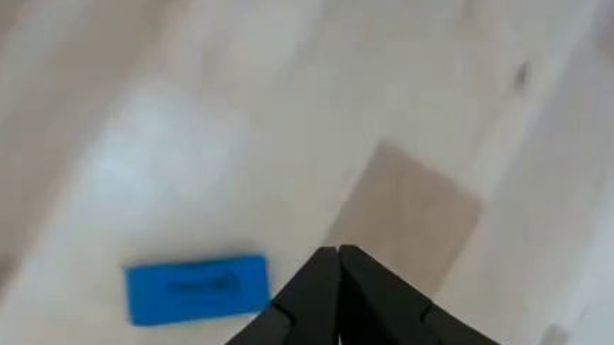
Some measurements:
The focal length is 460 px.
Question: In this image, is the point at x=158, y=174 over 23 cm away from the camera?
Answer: no

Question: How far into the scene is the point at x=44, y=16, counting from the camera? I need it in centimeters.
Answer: 15.8 cm

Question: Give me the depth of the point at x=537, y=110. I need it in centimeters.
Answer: 17.1 cm

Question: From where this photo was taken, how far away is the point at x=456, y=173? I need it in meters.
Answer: 0.167 m

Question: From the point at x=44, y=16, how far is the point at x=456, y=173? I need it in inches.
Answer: 6.1 in

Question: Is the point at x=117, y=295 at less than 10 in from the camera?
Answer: yes

